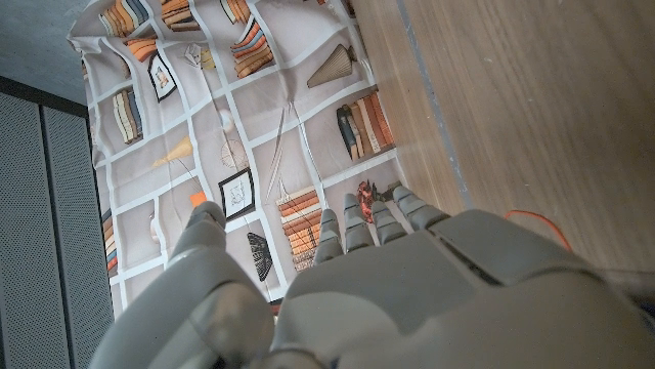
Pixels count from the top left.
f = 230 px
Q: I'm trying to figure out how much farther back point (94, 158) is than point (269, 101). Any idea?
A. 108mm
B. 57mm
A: A
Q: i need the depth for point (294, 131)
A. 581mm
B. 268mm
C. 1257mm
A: A
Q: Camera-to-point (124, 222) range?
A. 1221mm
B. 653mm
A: B
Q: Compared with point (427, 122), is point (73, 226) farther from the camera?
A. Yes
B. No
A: A
